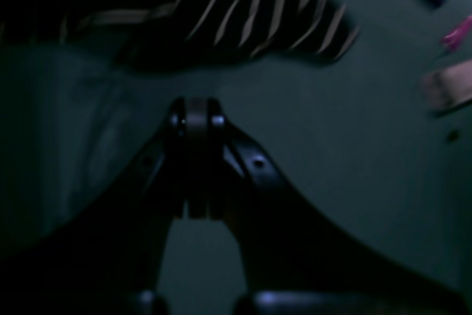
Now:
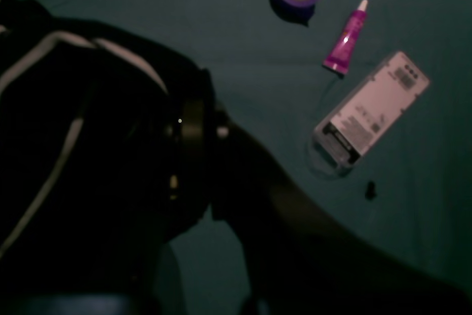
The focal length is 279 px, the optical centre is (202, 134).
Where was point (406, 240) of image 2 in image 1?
[469, 186]
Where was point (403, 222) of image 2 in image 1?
[470, 172]
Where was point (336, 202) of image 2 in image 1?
[426, 134]
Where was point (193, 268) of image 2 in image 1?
[324, 124]
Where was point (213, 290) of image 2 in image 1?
[333, 144]
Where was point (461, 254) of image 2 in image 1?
out of view
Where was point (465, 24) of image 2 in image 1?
out of view
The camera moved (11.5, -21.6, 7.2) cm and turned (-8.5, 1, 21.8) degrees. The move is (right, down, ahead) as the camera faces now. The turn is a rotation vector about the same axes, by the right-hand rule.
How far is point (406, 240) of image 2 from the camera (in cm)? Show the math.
Match in image 1: (469, 186)
Lens distortion: small
Without the rotation = (469, 186) rotated by (8.5, -1, -21.8) degrees = (455, 44)
Shift in y = 44 − 240 = -196 px
Pixels from centre = 44 − 134 = -90 px
Depth = (focal length × move down − pixels from centre × move ahead) / shift = (279 × (-21.6) − (-90) × 7.2) / (-196) = (-6026.4 − (-648)) / (-196) = -5378.4 / (-196) = 27.4 cm
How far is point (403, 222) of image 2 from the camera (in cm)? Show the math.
Match in image 1: (470, 172)
Lens distortion: small
Without the rotation = (470, 172) rotated by (8.5, -1, -21.8) degrees = (453, 30)
Shift in y = 30 − 222 = -192 px
Pixels from centre = 30 − 134 = -104 px
Depth = (focal length × move down − pixels from centre × move ahead) / shift = (279 × (-21.6) − (-104) × 7.2) / (-192) = (-6026.4 − (-748.8)) / (-192) = -5277.6 / (-192) = 27.5 cm
